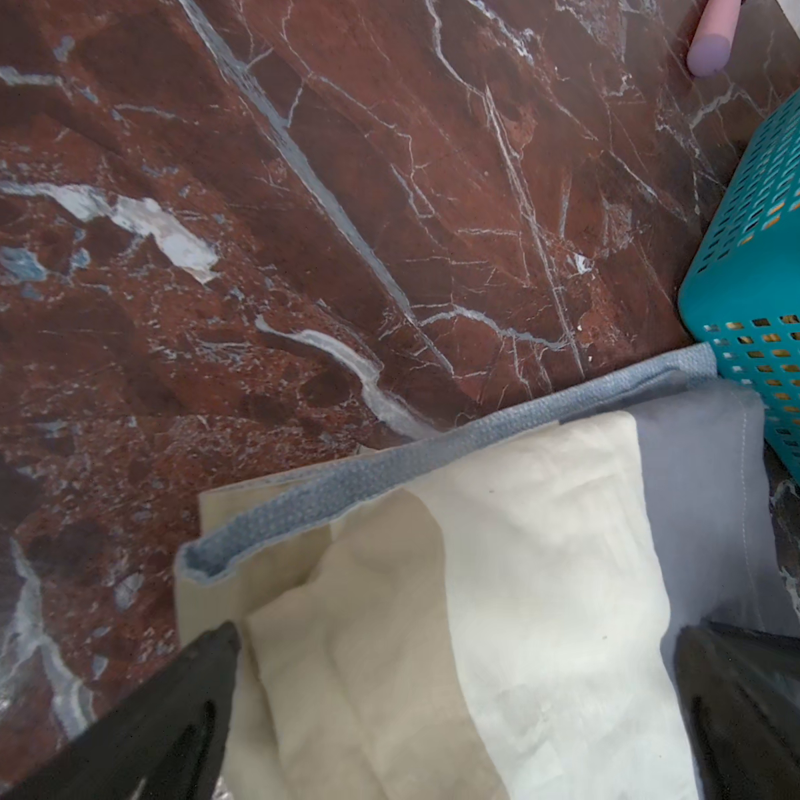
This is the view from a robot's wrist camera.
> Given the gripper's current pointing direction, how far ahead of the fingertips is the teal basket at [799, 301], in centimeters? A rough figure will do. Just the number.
13
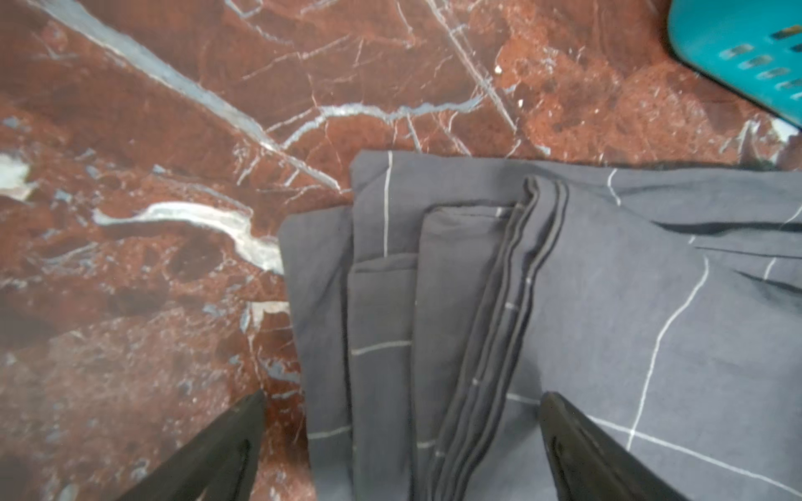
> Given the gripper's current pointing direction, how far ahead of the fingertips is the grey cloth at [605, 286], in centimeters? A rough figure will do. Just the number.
2
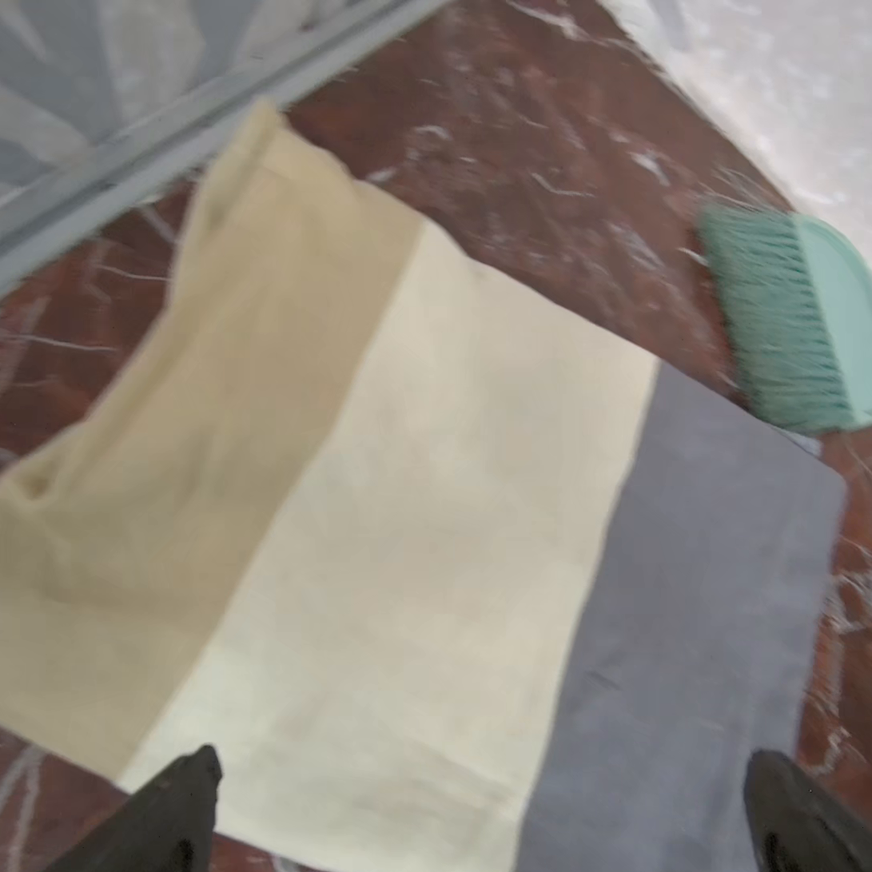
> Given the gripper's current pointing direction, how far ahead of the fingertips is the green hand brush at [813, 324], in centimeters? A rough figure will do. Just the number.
23
